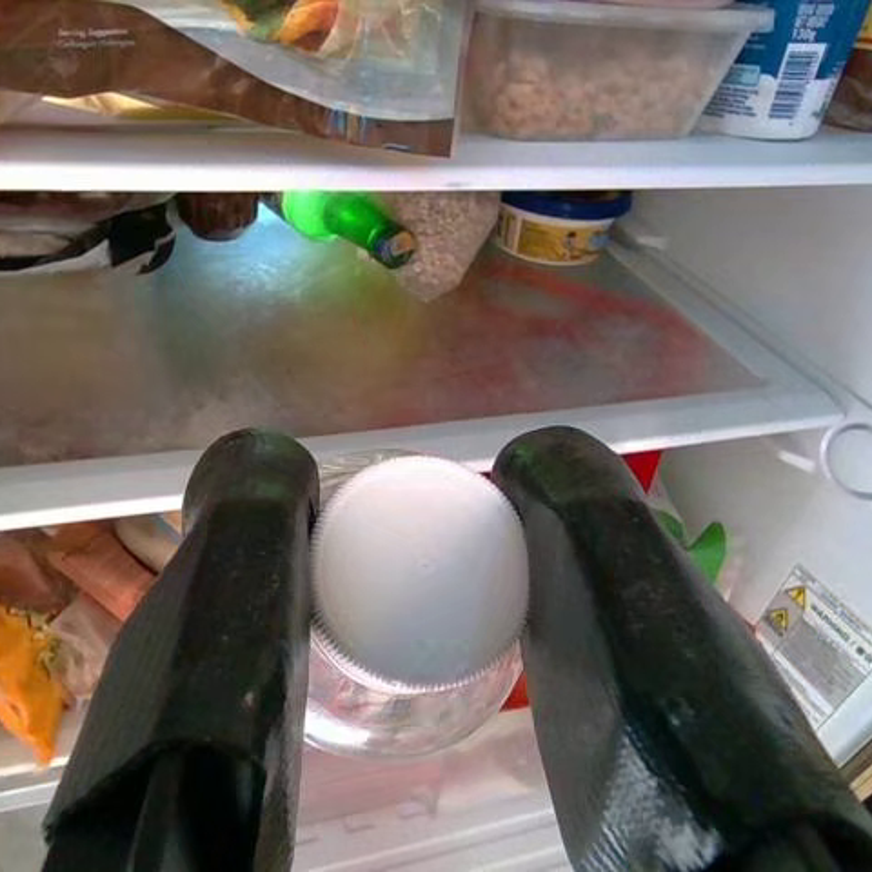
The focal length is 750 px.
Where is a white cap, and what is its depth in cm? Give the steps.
Pixel: (418, 545)
Endpoints: (420, 456), (420, 691)
Apparent size = 691 - 456 = 235 px
Real size ~ 2.7 cm
Distance from the camera = focal length * real size / apparent size = 750 * 2.7 / 235 = 8.6 cm
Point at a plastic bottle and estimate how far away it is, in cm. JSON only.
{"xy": [322, 217], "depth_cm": 55.7}
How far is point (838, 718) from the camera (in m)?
0.48
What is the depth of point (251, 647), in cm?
6.2
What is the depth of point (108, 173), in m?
0.22
